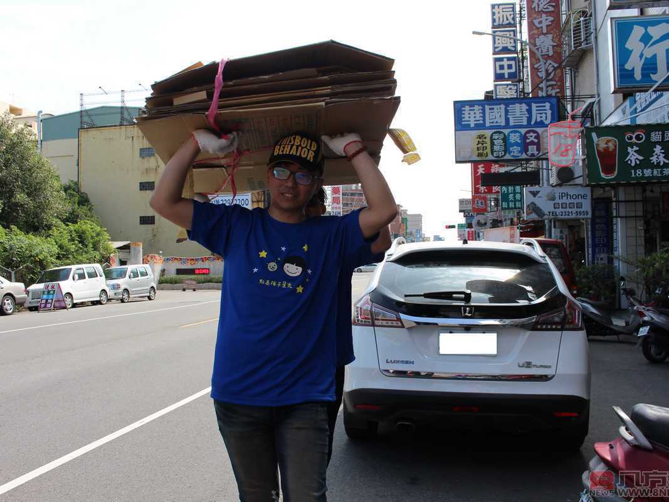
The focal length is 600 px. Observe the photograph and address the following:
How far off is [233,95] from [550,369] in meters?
2.66

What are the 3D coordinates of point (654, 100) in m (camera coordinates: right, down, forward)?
(6.89, -3.23, 12.87)

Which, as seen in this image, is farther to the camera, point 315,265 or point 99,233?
point 99,233

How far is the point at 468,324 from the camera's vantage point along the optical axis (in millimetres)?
3865

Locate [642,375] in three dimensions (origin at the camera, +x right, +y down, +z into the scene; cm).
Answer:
(395, 160, 769)

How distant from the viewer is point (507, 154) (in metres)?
16.8

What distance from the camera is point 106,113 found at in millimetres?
54056

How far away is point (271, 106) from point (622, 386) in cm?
622

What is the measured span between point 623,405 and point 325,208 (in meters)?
4.54

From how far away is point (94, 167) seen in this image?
165ft

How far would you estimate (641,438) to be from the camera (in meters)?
2.56

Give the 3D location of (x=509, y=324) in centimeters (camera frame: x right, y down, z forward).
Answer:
(112, 47, 384)

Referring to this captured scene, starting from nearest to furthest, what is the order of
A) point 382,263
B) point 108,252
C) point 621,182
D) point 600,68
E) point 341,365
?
point 341,365, point 382,263, point 621,182, point 600,68, point 108,252

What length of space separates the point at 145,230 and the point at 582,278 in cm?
4015

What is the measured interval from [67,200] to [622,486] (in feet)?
144

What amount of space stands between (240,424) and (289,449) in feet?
0.66

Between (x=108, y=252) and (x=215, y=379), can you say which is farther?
(x=108, y=252)

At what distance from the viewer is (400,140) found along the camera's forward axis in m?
2.71

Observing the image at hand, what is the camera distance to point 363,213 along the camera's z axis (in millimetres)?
2385

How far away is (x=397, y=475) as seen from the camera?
4.09 m

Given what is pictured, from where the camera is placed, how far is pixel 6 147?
29814 millimetres

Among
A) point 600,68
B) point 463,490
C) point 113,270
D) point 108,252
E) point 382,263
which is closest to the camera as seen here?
point 463,490

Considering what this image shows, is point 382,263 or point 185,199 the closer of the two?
point 185,199
